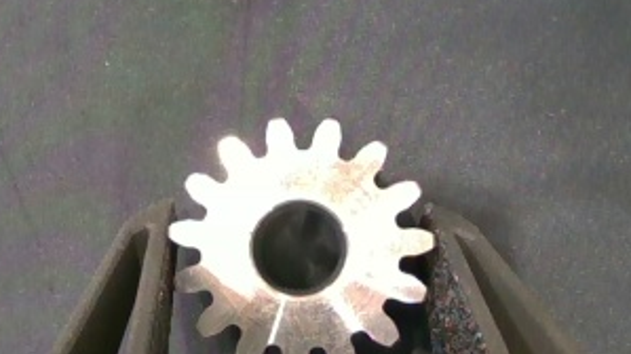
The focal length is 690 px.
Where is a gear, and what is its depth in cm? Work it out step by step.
Position in the image: (307, 287)
Endpoints: (282, 118), (319, 347)
Size in pixels = √((319 - 282)² + (347 - 118)²) = 232 px
Physical size ≈ 3.9 cm
Depth = focal length · physical size / size in pixels = 690 · 3.9 / 232 = 11.6 cm
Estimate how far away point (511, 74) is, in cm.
12.8
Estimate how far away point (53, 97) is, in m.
0.14
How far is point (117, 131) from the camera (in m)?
0.14
